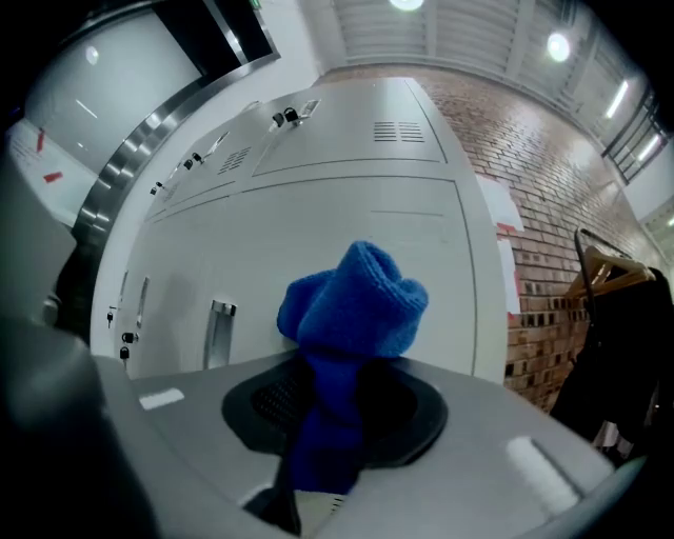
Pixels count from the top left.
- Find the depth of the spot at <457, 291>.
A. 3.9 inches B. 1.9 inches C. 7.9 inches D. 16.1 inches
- A
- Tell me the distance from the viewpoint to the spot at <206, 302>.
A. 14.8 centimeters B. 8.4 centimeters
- A
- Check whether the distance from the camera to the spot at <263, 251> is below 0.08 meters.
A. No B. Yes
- A
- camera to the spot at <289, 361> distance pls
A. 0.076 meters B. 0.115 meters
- A
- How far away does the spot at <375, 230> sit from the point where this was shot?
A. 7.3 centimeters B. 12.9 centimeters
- B
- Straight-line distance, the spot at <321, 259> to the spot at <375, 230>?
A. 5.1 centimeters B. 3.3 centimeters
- A
